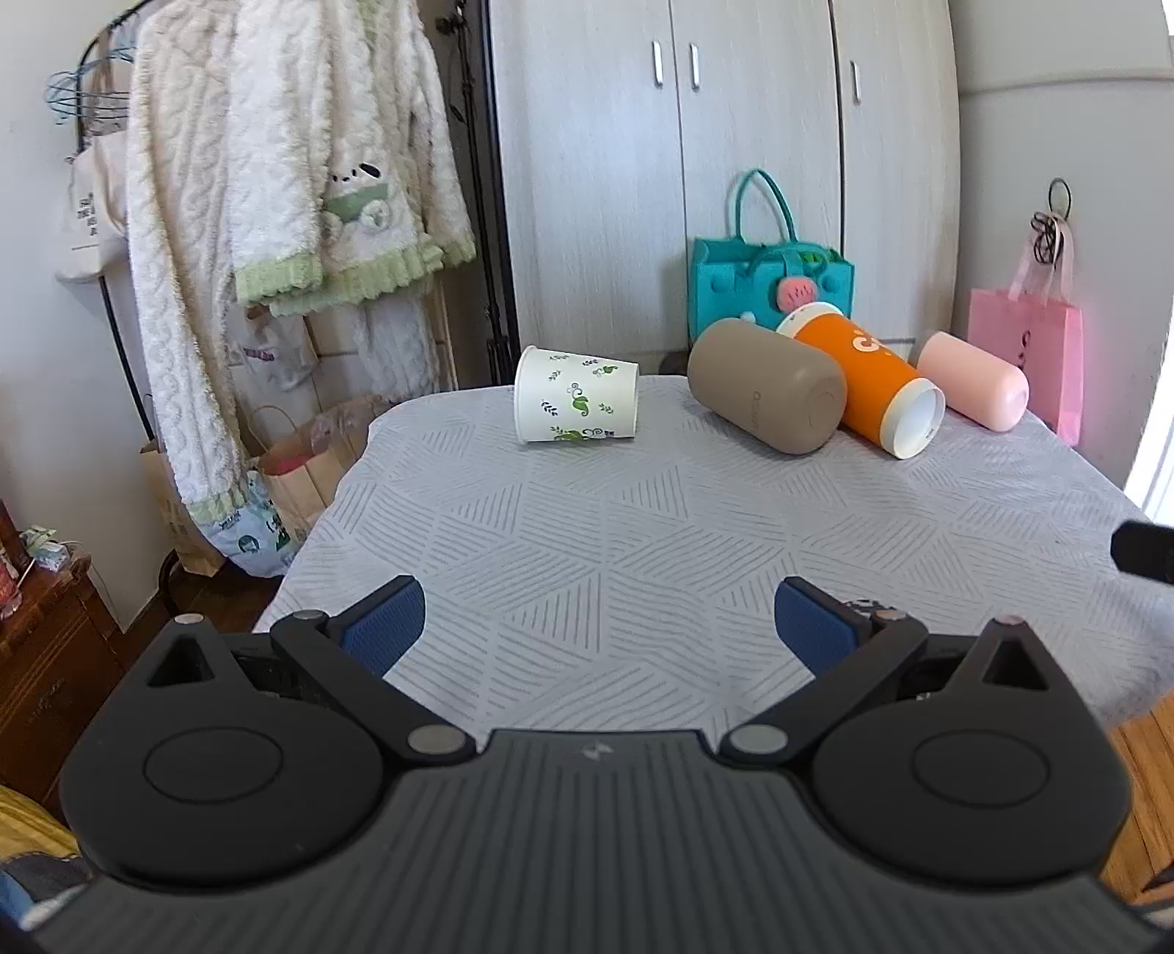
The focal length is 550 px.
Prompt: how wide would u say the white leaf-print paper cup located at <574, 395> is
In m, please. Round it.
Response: 0.08 metres

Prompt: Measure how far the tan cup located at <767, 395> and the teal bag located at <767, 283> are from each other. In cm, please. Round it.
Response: 61 centimetres

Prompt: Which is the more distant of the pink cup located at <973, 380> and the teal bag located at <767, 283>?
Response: the teal bag

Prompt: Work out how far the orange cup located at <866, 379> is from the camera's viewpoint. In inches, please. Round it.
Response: 14 inches

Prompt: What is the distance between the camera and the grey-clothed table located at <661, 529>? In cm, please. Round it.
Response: 31 centimetres

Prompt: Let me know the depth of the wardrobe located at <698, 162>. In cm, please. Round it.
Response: 95 centimetres

